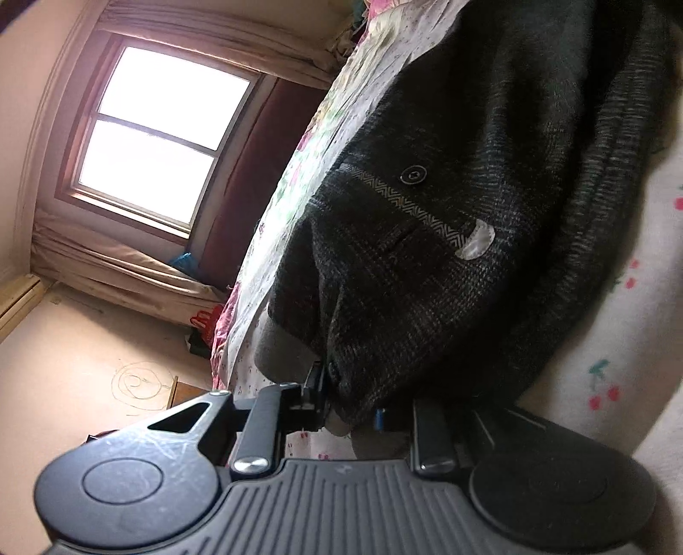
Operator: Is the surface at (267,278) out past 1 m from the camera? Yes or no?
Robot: No.
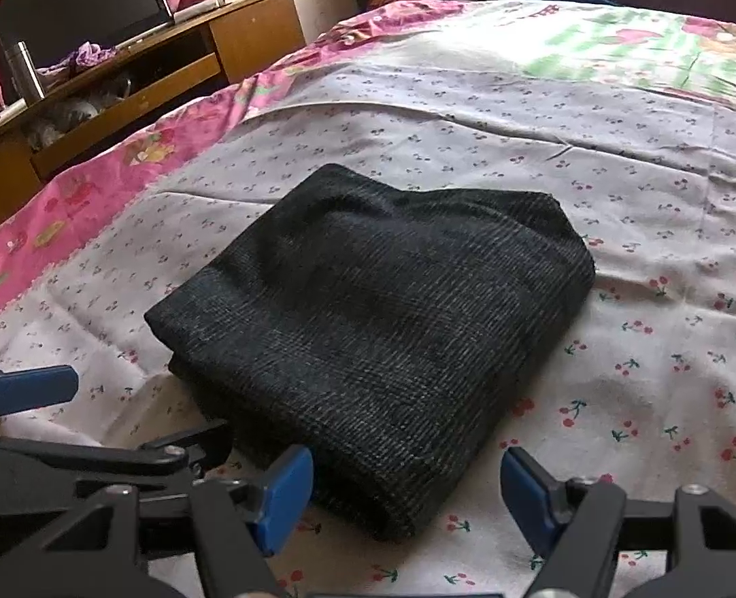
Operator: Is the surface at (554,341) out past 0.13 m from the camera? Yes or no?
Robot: Yes.
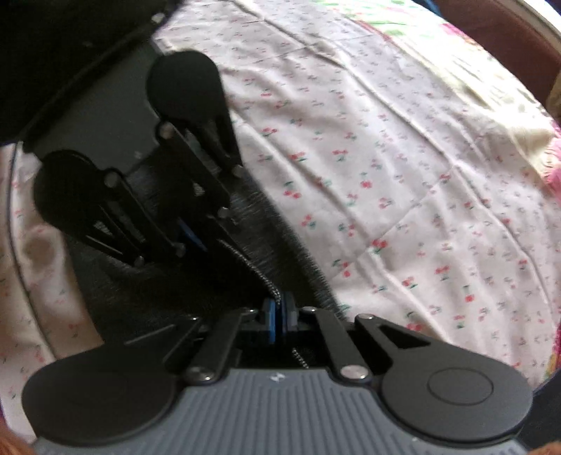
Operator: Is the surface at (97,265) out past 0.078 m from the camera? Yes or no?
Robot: Yes.
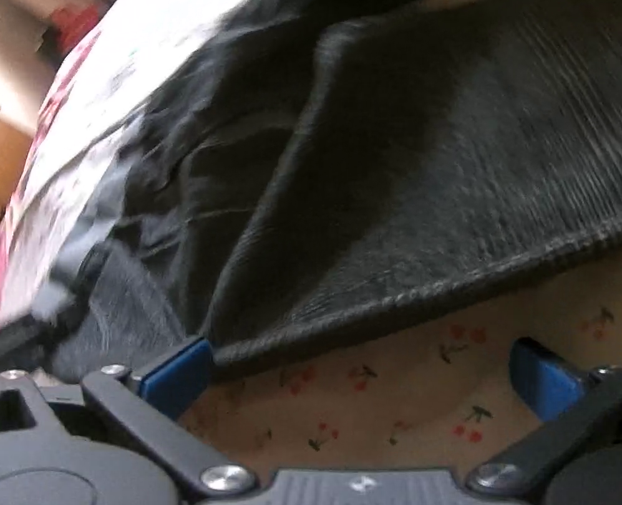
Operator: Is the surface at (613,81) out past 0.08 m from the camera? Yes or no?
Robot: Yes.
